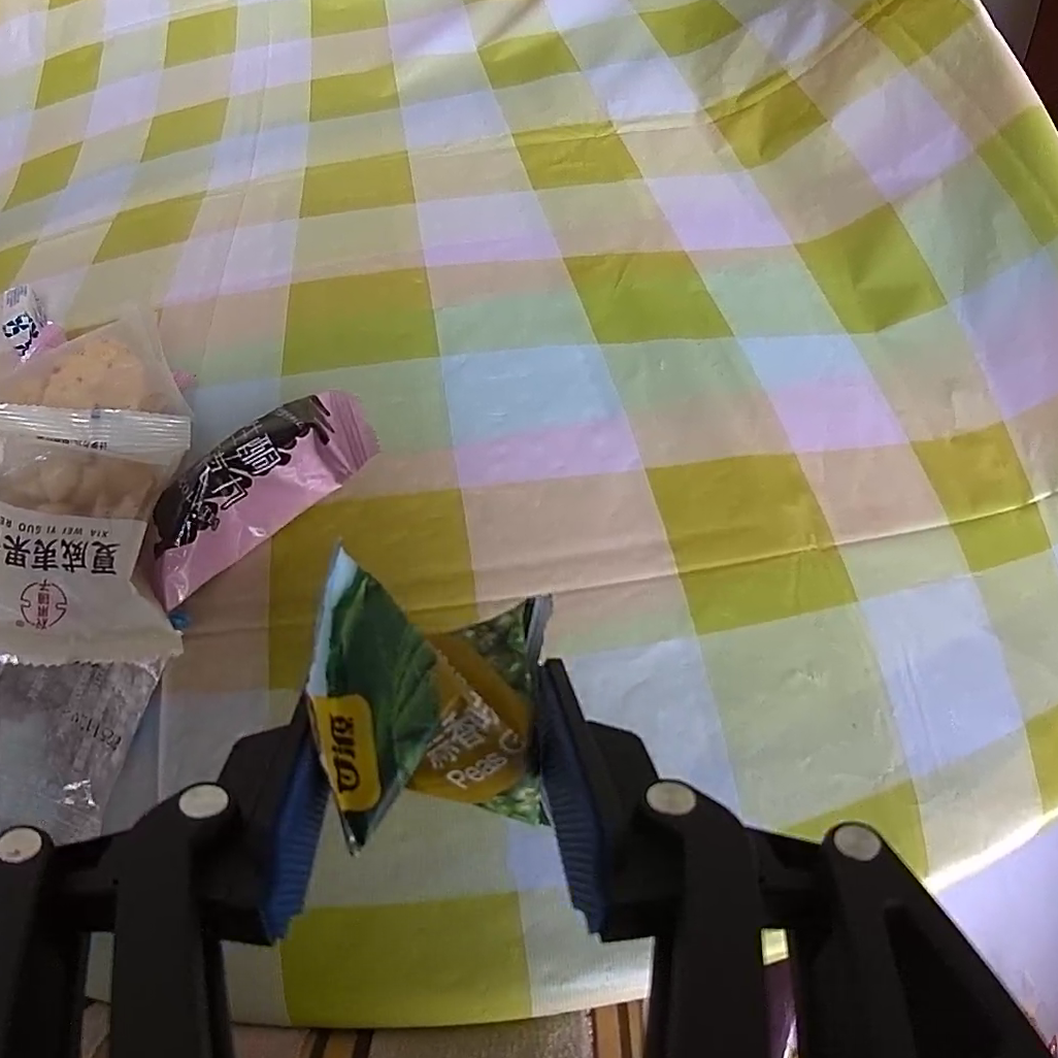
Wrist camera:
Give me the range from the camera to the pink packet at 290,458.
16.7 centimeters
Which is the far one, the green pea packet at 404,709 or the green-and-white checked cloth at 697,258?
the green-and-white checked cloth
